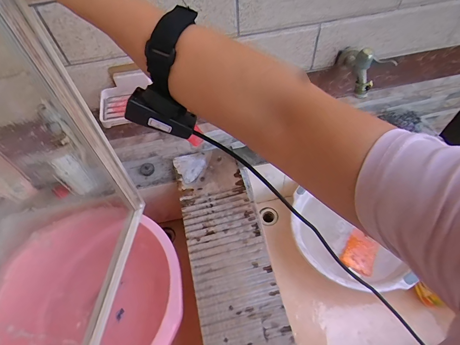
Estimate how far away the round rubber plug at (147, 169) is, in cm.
76.3
